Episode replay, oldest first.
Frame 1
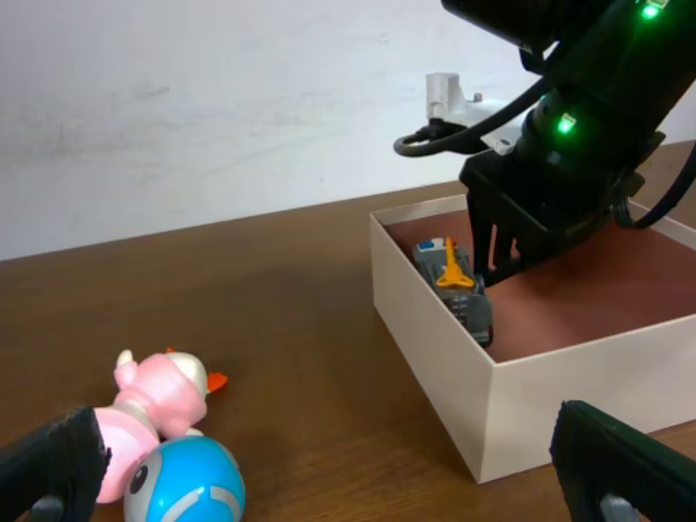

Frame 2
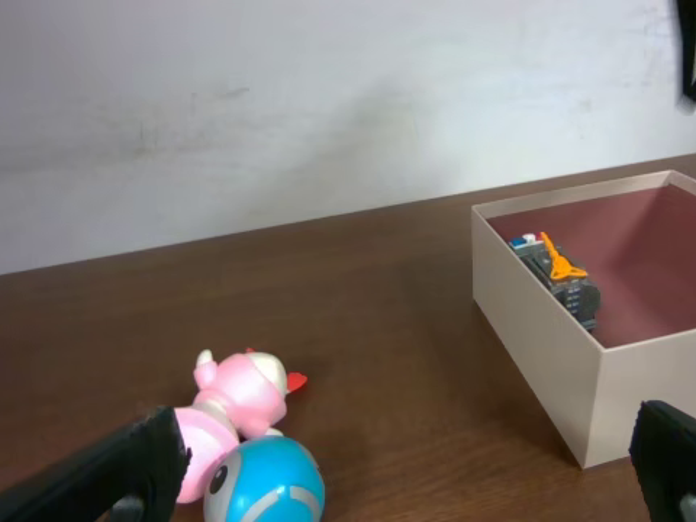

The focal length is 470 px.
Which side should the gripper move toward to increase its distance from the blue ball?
Right.
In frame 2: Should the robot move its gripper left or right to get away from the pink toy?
Right.
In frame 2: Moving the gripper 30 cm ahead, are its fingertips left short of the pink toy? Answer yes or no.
No.
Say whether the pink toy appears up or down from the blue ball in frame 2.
Up.
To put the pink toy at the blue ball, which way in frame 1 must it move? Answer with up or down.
Down.
